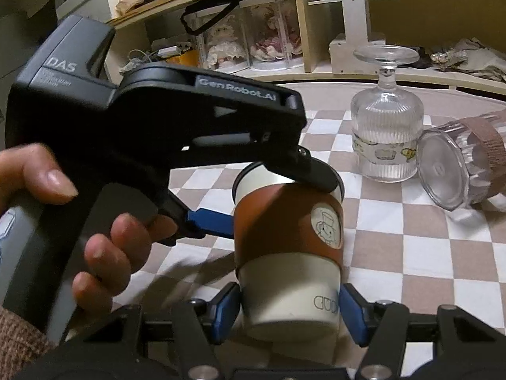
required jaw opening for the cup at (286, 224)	2.2 in.
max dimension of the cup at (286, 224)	3.3 in.
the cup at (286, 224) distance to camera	5.5 in.
